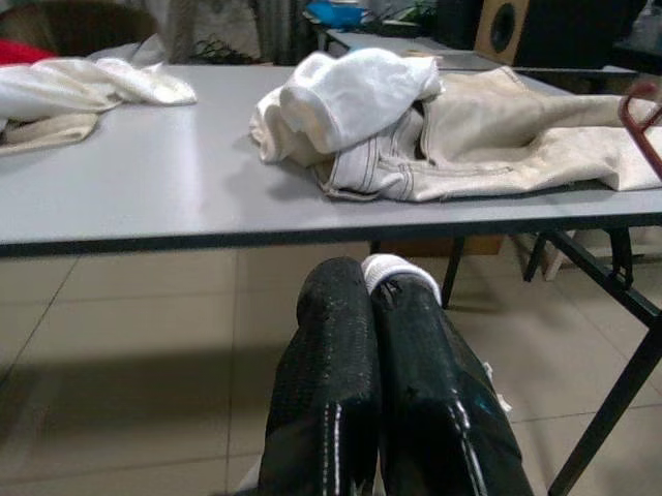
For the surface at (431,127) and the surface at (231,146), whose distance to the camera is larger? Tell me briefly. It's the surface at (231,146).
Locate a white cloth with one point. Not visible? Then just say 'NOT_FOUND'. (398,271)
